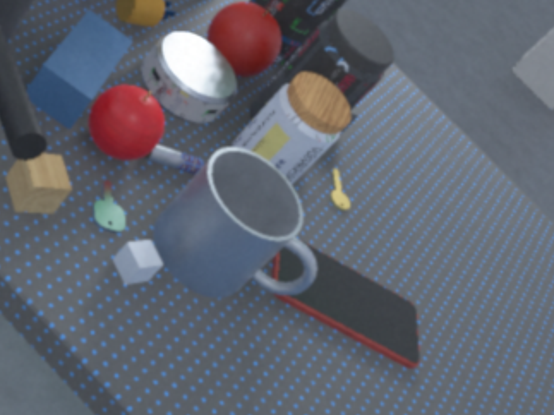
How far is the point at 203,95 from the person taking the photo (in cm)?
87.6

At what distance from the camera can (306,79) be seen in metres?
0.861

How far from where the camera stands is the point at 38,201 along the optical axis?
2.338ft

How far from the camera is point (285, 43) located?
101.9cm

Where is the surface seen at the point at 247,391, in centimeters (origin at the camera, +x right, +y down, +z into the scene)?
(-2.1, 13.4, 74.6)

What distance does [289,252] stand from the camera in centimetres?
85.9

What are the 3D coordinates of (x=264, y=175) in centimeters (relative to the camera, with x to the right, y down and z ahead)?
(-0.9, -2.5, 79.8)

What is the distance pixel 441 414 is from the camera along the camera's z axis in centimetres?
86.6

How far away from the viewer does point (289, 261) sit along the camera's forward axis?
2.796ft

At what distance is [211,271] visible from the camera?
758 mm

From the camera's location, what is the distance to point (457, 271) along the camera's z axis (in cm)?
101.5

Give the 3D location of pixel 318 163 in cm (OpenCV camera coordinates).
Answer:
(4.0, -4.2, 98.3)
